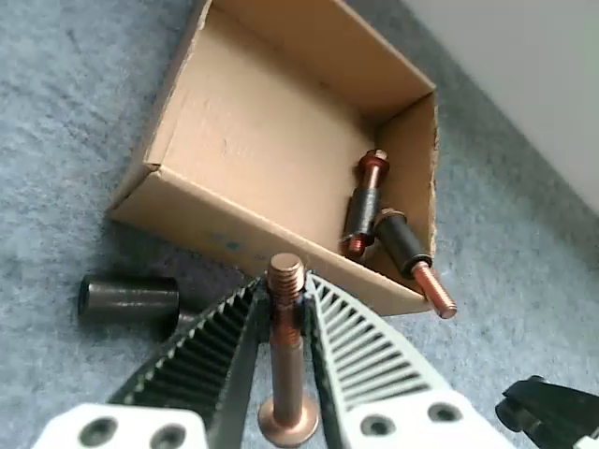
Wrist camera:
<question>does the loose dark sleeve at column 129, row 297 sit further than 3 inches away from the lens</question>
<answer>yes</answer>
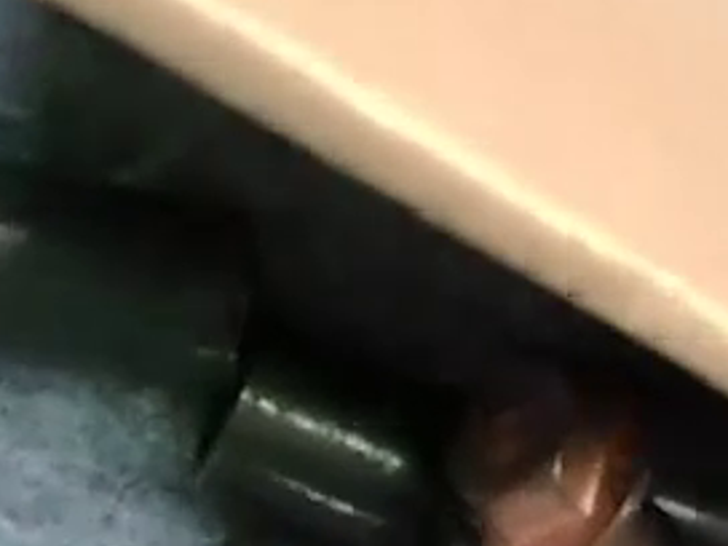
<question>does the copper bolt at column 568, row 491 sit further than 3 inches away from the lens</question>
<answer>yes</answer>
